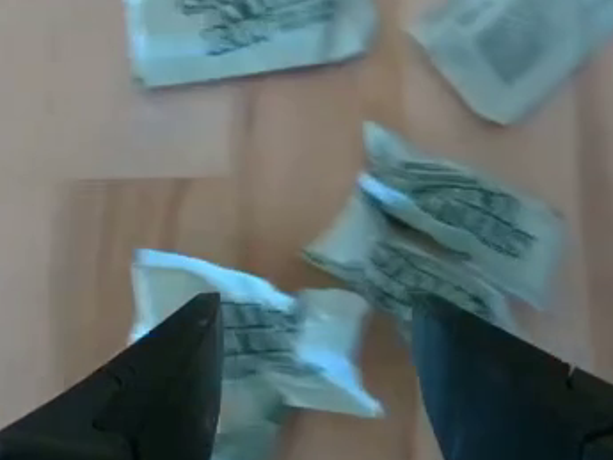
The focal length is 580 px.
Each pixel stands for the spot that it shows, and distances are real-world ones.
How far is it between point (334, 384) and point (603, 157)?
0.09 m

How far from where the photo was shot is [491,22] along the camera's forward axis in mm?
144

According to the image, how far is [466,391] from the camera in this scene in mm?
86

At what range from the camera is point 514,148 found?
145 mm

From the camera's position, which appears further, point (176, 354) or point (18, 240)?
point (18, 240)

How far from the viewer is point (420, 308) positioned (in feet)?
0.35

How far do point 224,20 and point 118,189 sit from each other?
0.157 ft

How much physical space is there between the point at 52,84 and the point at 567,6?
5.07 inches

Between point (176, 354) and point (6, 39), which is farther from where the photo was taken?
point (6, 39)

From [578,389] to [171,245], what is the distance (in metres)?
0.09

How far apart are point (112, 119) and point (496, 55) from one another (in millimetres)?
95

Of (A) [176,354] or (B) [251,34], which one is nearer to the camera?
(A) [176,354]

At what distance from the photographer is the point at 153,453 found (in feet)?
0.20

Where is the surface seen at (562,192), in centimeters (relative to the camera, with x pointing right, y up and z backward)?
(6.3, 0.9, -14.7)

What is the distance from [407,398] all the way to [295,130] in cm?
7.0

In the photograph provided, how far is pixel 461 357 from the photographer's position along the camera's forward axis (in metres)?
0.09

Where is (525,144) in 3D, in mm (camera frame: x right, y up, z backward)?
(54, 21, -146)

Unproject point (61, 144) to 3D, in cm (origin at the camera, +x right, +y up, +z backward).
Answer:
(-5.9, 2.0, -13.3)

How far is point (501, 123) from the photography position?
0.14 m

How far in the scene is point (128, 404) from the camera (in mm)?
64

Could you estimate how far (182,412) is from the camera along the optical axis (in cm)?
7.3
